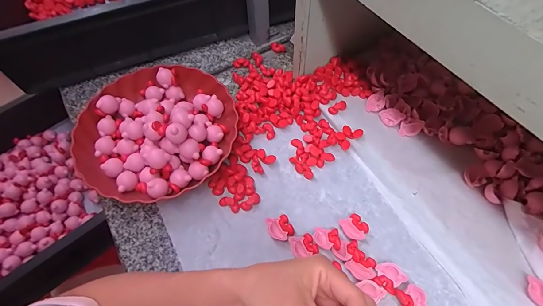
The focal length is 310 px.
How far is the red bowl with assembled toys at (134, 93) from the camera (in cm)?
47.6
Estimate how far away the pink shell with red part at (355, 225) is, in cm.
42.6
